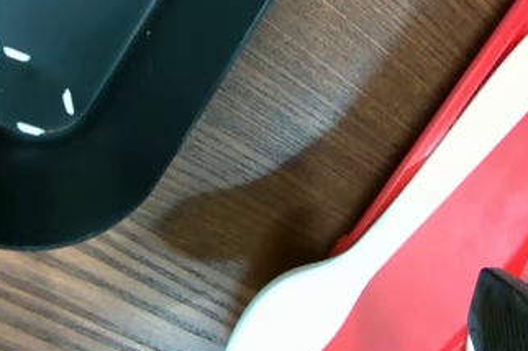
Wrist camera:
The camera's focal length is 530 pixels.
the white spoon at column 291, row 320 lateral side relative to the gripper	right
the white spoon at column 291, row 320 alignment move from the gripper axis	21 millimeters right / 46 millimeters down
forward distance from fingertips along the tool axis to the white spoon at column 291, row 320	36 millimeters
